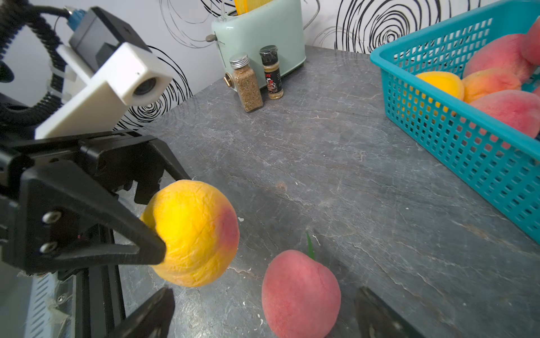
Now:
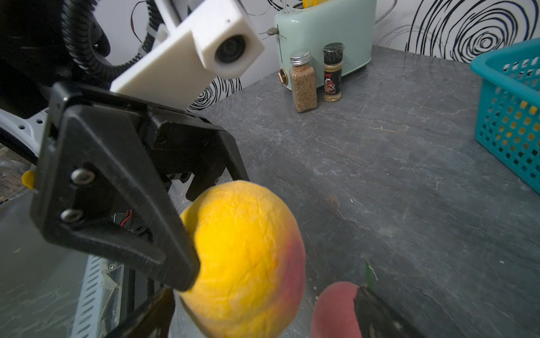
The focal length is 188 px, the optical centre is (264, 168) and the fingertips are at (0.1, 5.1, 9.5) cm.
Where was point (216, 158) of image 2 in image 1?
[153, 164]
